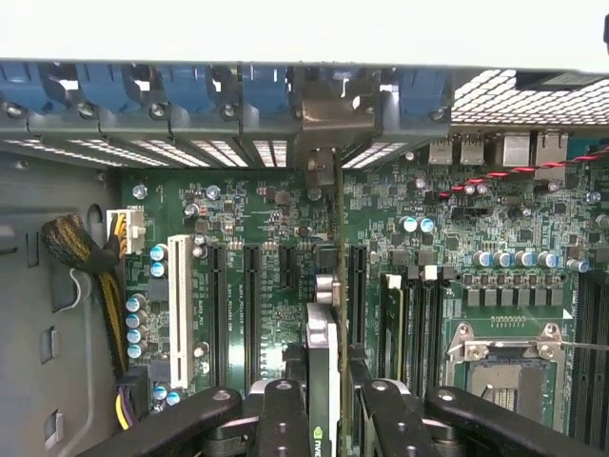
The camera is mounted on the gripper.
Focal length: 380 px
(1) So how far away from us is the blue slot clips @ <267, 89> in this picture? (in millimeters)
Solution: Approximately 98mm
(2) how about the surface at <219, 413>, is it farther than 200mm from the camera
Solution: No
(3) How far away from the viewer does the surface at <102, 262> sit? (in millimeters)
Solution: Approximately 161mm
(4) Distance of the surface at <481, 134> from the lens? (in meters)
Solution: Approximately 0.201m
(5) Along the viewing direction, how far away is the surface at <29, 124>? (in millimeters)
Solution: Approximately 106mm
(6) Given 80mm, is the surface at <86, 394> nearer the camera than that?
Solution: No
